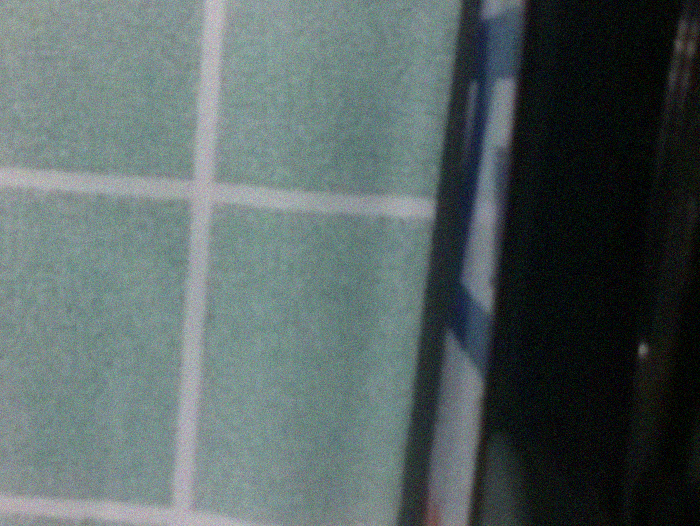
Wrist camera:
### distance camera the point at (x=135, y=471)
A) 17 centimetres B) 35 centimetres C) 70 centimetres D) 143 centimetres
A) 17 centimetres

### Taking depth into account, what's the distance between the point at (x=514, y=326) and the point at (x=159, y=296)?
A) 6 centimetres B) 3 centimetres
A) 6 centimetres

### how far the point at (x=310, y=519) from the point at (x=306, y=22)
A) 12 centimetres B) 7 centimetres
B) 7 centimetres

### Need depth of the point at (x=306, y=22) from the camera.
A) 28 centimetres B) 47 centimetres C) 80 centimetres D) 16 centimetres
D) 16 centimetres

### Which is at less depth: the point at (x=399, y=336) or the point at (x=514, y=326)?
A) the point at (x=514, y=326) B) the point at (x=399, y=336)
A) the point at (x=514, y=326)

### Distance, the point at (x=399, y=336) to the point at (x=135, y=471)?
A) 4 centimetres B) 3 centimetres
A) 4 centimetres

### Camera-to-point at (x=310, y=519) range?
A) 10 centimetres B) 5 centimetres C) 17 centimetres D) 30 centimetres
C) 17 centimetres

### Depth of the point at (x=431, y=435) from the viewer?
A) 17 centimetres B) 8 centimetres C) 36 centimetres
A) 17 centimetres

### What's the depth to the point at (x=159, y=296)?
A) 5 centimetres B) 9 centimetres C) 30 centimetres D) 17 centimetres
D) 17 centimetres

